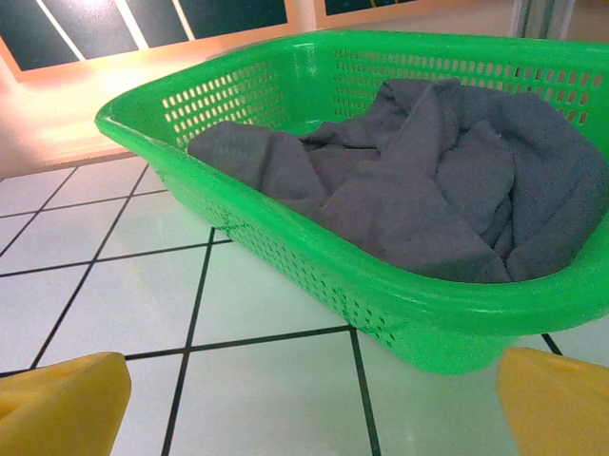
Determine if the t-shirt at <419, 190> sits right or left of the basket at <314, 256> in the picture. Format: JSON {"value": "right"}
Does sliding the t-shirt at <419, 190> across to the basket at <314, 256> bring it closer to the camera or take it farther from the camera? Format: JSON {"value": "closer"}
